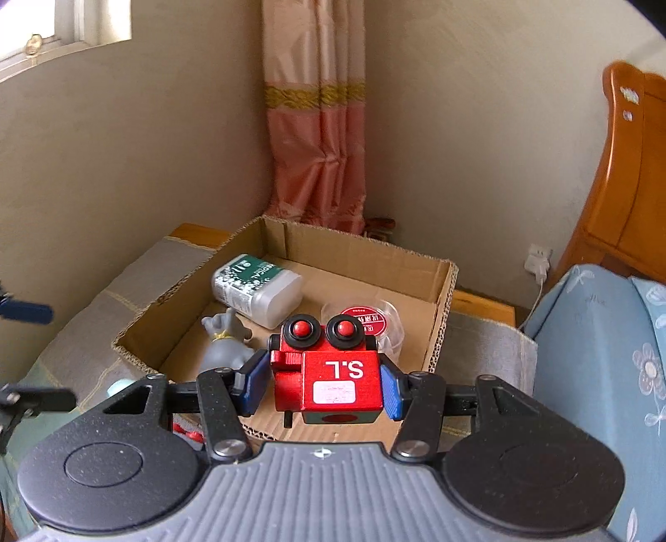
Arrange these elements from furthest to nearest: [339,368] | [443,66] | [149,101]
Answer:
[443,66], [149,101], [339,368]

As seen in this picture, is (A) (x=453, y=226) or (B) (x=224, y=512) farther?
(A) (x=453, y=226)

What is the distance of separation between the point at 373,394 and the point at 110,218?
0.517m

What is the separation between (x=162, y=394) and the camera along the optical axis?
0.076 meters

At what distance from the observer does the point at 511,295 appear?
1.041 metres

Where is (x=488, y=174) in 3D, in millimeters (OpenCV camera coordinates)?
(509, -351, 826)

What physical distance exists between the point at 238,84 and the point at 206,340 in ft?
1.924

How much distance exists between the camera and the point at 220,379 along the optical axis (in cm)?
9.1

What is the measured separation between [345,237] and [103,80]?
44.9 centimetres

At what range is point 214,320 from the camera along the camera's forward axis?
10.64 inches

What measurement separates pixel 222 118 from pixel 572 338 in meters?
0.959

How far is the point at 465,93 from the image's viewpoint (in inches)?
27.63

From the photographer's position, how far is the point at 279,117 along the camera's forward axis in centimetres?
64.9

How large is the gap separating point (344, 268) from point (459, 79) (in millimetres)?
738

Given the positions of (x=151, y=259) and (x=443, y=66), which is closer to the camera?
(x=151, y=259)

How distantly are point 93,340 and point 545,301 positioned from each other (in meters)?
1.061

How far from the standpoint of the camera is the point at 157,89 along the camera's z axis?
405 millimetres

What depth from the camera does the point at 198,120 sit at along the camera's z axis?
526mm

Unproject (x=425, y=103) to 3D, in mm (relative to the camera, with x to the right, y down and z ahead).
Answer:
(300, -546, 773)

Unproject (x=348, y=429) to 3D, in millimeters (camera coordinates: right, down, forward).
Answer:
(20, 122, 245)

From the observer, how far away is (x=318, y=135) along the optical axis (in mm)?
663

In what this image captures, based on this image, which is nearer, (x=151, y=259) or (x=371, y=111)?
(x=151, y=259)

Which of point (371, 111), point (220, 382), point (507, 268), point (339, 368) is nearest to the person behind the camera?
point (220, 382)
